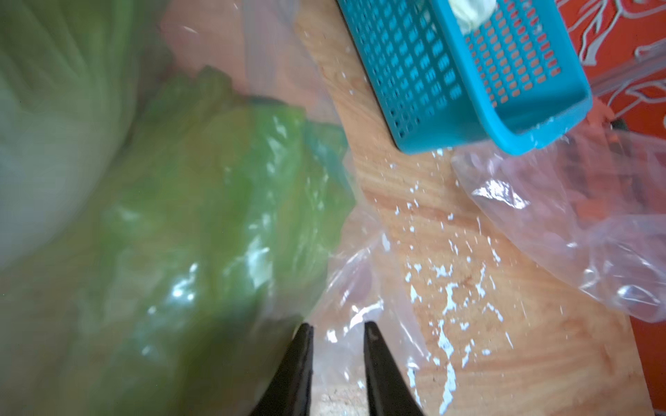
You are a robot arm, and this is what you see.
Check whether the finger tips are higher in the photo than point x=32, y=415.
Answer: Yes.
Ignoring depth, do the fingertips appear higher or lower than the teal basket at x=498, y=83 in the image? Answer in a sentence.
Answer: The fingertips are lower in the image.
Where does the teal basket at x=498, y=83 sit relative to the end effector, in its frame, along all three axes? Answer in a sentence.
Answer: You'd move 8.8 inches to the right, 3.1 inches up and 11.5 inches forward.
